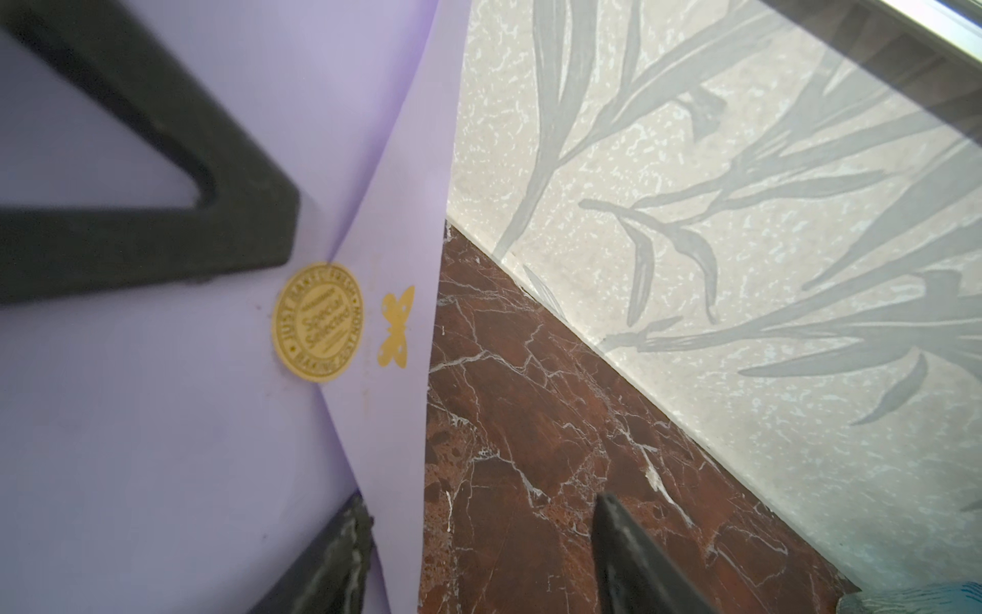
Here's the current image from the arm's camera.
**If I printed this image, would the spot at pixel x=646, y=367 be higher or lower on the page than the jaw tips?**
higher

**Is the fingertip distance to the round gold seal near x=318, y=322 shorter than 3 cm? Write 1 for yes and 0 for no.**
0

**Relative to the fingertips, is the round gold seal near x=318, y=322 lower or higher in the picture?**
higher

